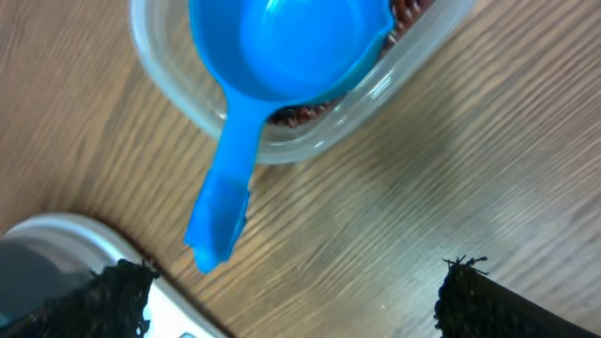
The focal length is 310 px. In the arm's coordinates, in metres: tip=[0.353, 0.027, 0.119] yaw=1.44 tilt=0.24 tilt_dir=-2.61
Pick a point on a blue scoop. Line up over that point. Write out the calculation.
Blue scoop: at (281, 47)
Where the gripper would land: (325, 174)
Offset right in the image ≈ -0.024 m
Offset up in the image ≈ 0.081 m
Image right, in the arm's axes = (cos(yaw), sin(yaw)) = (cos(1.44), sin(1.44)) = (0.130, 0.991)
Image up, in the arm's axes = (-sin(yaw), cos(yaw)) = (-0.991, 0.130)
Move = offset right * image right + offset up * image up = -0.024 * (0.130, 0.991) + 0.081 * (-0.991, 0.130) = (-0.083, -0.013) m
New position = tip + move = (0.353, 0.027) + (-0.083, -0.013) = (0.270, 0.014) m
Distance to move = sqrt((-0.083)^2 + (-0.013)^2) = 0.084 m
Lined up before moving (within 0.02 m)? 0.084 >= 0.02, so no
